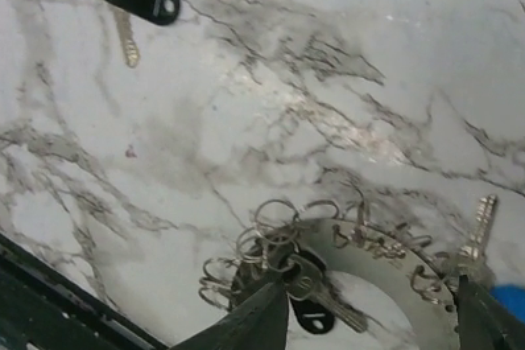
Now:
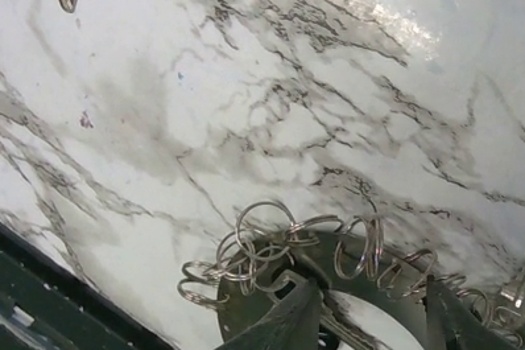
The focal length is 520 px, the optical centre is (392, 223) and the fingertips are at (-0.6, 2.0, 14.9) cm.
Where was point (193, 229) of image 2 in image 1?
[212, 235]
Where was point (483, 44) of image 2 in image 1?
[434, 66]
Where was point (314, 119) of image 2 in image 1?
[317, 131]
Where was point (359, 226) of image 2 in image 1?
[352, 211]
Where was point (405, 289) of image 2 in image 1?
[388, 260]
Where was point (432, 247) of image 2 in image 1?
[406, 222]
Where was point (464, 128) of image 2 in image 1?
[425, 126]
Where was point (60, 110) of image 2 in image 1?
[109, 145]
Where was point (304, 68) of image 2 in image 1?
[310, 93]
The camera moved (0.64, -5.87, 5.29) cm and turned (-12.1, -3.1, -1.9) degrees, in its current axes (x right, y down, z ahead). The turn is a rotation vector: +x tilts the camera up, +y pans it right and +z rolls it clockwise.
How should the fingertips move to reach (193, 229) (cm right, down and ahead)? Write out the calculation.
In image 1: (212, 235)
Lens distortion: small
With the camera's turn undone = (212, 235) rotated by (12.1, 3.1, 1.9) degrees = (242, 119)
Disparity in y = 119 - 229 = -110 px
Pixels from centre = 119 - 223 = -104 px
Depth = (focal length * move down - pixels from centre * move ahead) / disparity = (520 * (-5.87) - (-104) * 5.29) / (-110) = (-3052.4 - (-550.16)) / (-110) = -2502.24 / (-110) = 22.7 cm
Right of the camera = (x - centre x) * depth / focal length = (193 - 392) * 22.7 / 520 = -8.7 cm
Down from the camera = (y - centre y) * depth / focal length = (229 - 223) * 22.7 / 520 = 0.3 cm
From the fingertips = (right, down, depth) - fingertips = (-8.7, 0.3, 22.7) - (-0.6, 2.0, 14.9) = (-8.1, -1.7, 7.8) cm
Between the fingers? no
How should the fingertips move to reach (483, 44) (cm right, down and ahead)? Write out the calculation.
In image 1: (434, 66)
Lens distortion: small
With the camera's turn undone = (434, 66) rotated by (12.1, 3.1, 1.9) degrees = (476, -63)
Disparity in y = -63 - 44 = -107 px
Pixels from centre = -63 - 223 = -286 px
Depth = (focal length * move down - pixels from centre * move ahead) / disparity = (520 * (-5.87) - (-286) * 5.29) / (-107) = (-3052.4 - (-1512.94)) / (-107) = -1539.46 / (-107) = 14.4 cm
Right of the camera = (x - centre x) * depth / focal length = (483 - 392) * 14.4 / 520 = 2.5 cm
Down from the camera = (y - centre y) * depth / focal length = (44 - 223) * 14.4 / 520 = -5.0 cm
From the fingertips = (right, down, depth) - fingertips = (2.5, -5.0, 14.4) - (-0.6, 2.0, 14.9) = (3.1, -7.0, -0.5) cm
Between the fingers? no
